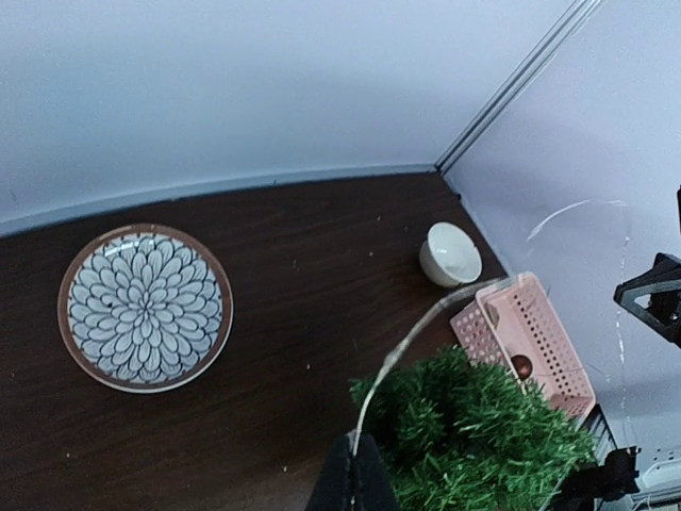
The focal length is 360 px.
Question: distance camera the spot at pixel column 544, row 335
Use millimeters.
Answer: 629 millimeters, roughly.

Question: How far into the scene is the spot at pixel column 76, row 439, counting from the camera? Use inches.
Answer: Estimated at 10.6 inches.

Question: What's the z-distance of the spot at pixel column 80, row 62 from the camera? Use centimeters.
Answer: Approximately 25.5 centimeters.

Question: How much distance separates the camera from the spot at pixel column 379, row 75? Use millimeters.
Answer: Maybe 505 millimeters.

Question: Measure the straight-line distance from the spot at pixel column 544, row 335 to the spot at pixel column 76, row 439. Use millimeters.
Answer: roughly 762 millimeters

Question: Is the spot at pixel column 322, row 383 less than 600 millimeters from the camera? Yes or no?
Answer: yes

